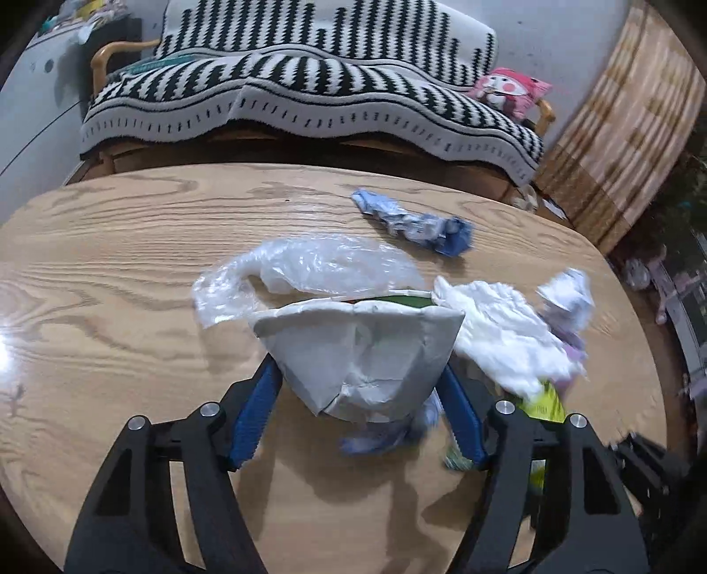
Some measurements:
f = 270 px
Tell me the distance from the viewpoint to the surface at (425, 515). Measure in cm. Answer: 11.7 cm or so.
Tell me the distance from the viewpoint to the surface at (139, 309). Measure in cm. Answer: 15.0 cm or so.
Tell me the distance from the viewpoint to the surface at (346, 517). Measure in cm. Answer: 11.1 cm or so.
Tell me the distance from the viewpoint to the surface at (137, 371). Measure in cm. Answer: 12.7 cm or so.
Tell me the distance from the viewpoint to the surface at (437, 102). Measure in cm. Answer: 64.5 cm or so.
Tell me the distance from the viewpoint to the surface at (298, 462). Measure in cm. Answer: 12.6 cm or so.
